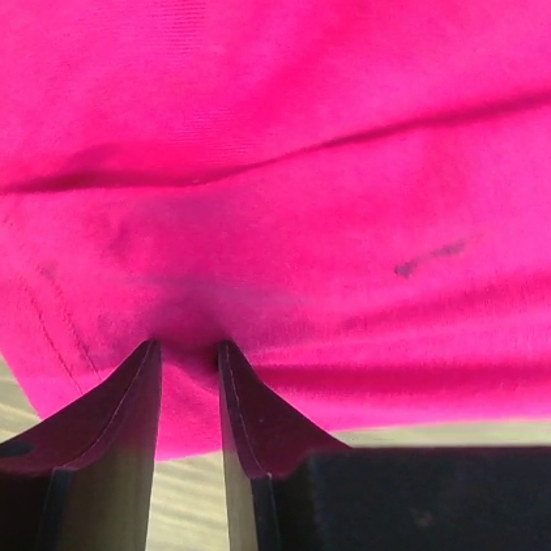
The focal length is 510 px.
How far should I advance the hand so its fingertips are level with the pink cloth located at <353, 173>?
A. 25 mm
B. 12 mm
=> B
Does the end effector need a leftward or rightward shift to align with the pink cloth located at <353, 173>?
A. right
B. left
=> A
